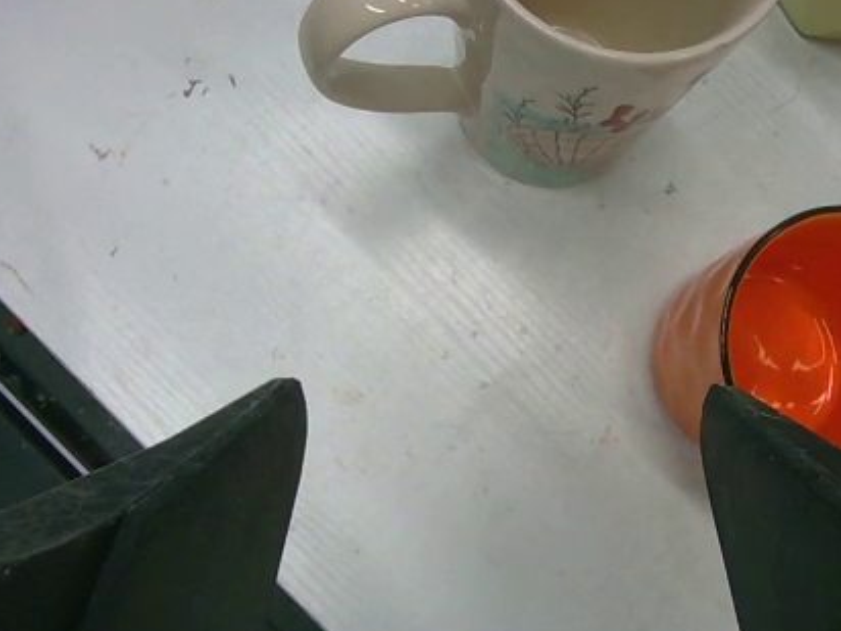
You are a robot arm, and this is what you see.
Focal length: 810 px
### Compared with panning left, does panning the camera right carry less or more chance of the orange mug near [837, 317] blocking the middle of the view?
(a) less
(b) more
b

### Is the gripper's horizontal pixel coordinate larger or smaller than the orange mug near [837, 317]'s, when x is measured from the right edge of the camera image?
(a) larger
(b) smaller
a

